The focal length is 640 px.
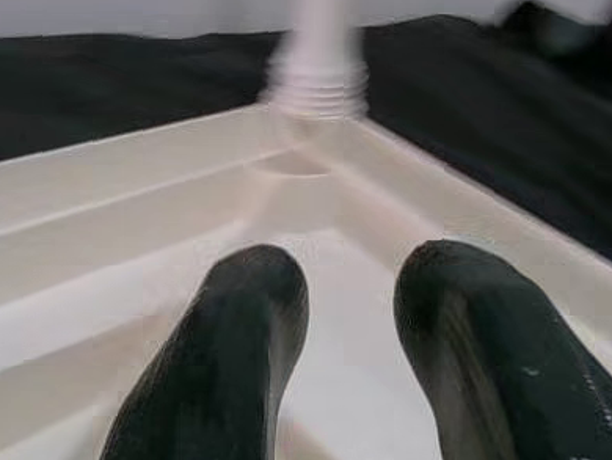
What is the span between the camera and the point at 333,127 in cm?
37.0

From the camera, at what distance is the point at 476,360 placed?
0.224 feet

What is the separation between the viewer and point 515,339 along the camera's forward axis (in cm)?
6.7

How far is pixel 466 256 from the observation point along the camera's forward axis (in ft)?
0.28

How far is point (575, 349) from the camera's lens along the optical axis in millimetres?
67

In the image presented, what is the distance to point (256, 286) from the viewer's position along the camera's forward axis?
0.269 ft

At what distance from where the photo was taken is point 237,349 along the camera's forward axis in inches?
2.70

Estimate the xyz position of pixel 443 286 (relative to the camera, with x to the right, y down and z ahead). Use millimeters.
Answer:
(18, 7, 83)

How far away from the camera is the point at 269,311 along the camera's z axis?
7.9 centimetres

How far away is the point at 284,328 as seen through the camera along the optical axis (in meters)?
0.08
